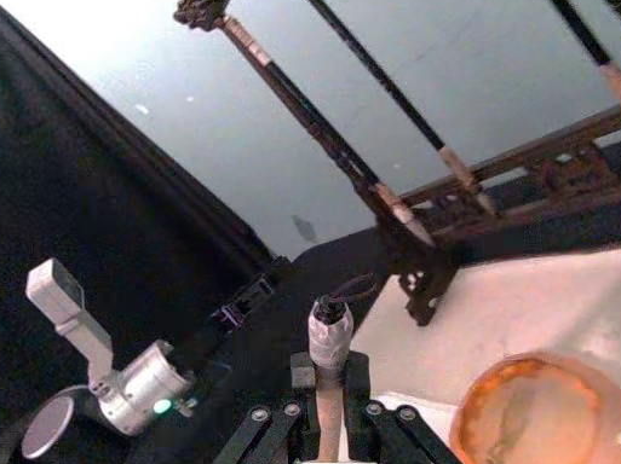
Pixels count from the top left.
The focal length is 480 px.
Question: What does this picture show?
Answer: A tilted view of a workspace shows a dark gripper holding a slender pale object, with a white robot arm on the left, dark rods hanging from a carved-looking rack, and a round container on a pale surface.

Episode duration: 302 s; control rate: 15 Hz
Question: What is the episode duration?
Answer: 302 s

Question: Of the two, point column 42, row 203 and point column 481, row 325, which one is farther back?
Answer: Point column 42, row 203

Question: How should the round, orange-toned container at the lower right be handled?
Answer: Grip it gently by its sides and keep it level in case anything inside spills.

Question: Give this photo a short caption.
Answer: Gripper at a cluttered workspace

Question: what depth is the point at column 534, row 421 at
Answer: 26.9 centimetres

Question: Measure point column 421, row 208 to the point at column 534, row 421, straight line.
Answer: 20.5 centimetres

